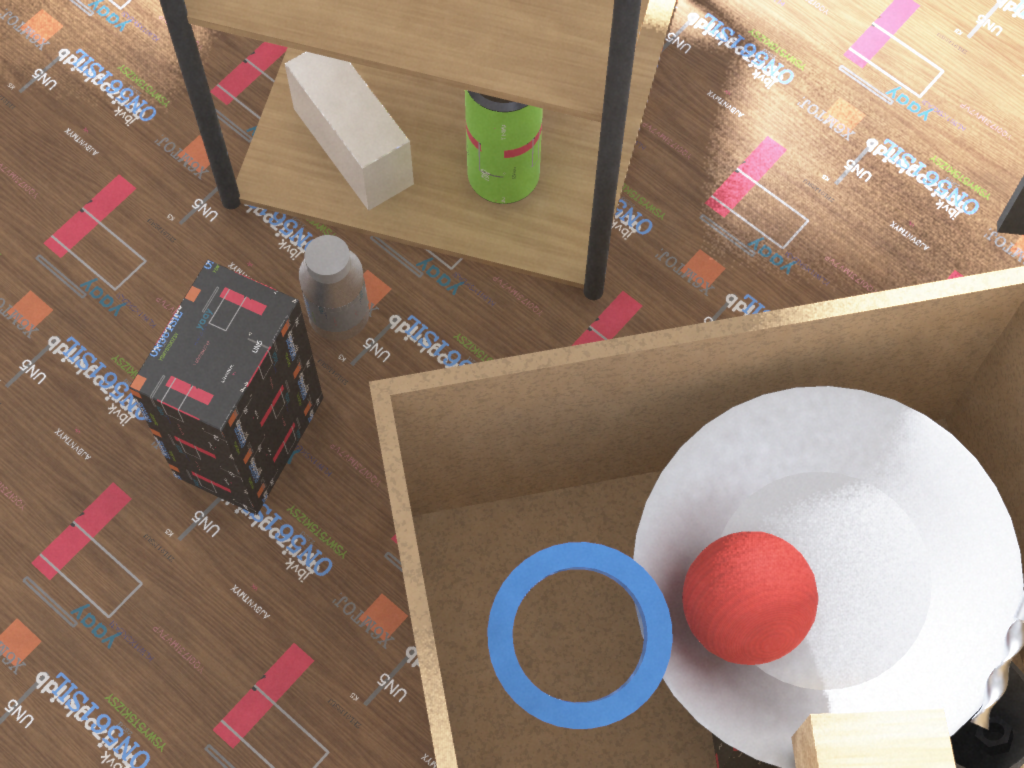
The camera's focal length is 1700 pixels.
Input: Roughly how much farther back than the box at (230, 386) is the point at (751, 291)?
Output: ~206 mm.
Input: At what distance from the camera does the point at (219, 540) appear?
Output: ~1149 mm.
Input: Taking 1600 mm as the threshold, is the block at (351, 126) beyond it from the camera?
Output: No.
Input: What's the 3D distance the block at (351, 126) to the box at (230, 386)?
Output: ~260 mm.
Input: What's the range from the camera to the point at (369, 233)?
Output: ~1236 mm.
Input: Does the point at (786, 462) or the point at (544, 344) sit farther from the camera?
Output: The point at (544, 344).
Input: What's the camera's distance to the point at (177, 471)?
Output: ~1148 mm.
